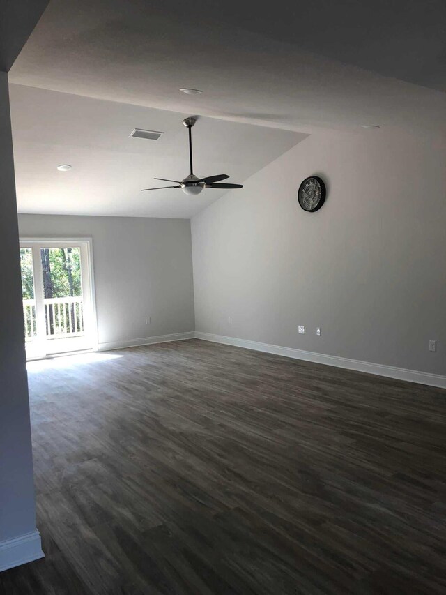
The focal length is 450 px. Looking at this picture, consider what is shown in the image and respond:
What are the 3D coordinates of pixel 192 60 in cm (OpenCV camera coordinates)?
(-18, -138, 262)

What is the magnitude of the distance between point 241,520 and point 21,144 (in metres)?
4.57

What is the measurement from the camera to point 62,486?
308cm

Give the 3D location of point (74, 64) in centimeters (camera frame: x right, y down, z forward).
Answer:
(-89, -140, 270)

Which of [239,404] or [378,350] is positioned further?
[378,350]

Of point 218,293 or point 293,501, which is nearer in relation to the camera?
point 293,501

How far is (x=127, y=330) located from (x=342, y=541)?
6709mm

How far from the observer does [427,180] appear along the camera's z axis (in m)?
5.02

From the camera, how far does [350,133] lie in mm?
5738

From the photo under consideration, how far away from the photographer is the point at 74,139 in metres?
5.16

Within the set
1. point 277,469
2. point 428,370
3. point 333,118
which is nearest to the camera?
point 277,469

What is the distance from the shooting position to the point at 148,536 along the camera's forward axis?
246cm

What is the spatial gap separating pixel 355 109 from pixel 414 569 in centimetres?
327

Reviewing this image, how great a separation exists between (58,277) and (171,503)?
234 inches

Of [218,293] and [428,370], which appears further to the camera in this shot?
[218,293]

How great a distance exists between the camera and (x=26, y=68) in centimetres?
276

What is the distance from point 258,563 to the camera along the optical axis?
220 centimetres

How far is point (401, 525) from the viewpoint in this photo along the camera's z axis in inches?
97.7

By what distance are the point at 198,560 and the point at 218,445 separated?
1447mm

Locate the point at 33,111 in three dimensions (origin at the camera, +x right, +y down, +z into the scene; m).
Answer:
(-1.88, -1.84, 4.45)

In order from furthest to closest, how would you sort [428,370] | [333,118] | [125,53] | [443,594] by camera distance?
[428,370]
[333,118]
[125,53]
[443,594]

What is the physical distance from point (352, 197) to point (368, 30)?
3606 millimetres

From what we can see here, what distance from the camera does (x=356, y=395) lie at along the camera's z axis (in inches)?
191
